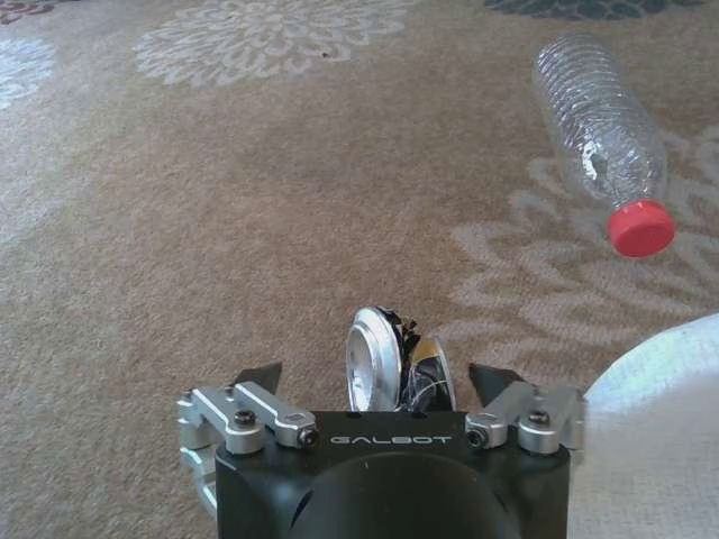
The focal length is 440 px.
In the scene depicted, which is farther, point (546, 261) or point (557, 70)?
point (557, 70)

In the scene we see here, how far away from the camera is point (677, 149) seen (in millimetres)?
343

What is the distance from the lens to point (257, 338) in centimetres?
28.7

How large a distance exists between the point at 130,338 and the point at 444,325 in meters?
0.213

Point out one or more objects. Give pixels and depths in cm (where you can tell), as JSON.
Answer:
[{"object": "clear plastic bottle", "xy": [601, 128]}, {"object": "crushed silvery can", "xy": [388, 359], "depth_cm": 19.6}]

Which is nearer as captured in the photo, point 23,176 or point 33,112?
point 23,176

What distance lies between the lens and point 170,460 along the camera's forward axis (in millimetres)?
241

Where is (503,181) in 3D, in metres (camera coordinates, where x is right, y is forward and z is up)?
(0.120, 0.352, 0.074)

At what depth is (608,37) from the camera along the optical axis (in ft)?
1.567

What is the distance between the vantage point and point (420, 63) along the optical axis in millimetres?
504

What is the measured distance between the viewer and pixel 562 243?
0.301 meters

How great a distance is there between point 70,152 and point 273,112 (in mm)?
238

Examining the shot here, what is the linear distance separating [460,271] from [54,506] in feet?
0.897

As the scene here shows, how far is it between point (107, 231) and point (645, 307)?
41.6 cm

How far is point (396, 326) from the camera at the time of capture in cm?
20.4

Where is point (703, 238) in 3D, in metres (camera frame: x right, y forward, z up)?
(0.228, 0.284, 0.023)

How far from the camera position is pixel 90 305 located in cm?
32.8

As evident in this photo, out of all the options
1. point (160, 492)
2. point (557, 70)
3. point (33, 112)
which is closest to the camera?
point (160, 492)
